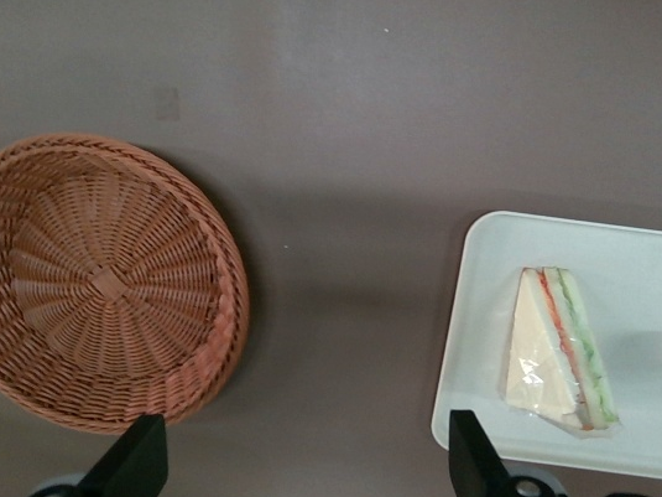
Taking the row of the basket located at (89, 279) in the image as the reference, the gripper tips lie below it.
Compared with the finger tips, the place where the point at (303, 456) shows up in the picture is lower.
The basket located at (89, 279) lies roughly 41 cm from the fingertips.
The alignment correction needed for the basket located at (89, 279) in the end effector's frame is 24 cm to the left and 4 cm down.
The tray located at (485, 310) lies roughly 35 cm from the fingertips.
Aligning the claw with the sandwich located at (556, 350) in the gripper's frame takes 20 cm to the right and 8 cm down.
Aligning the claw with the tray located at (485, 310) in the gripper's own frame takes 16 cm to the right and 7 cm down.
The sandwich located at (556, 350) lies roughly 32 cm from the fingertips.
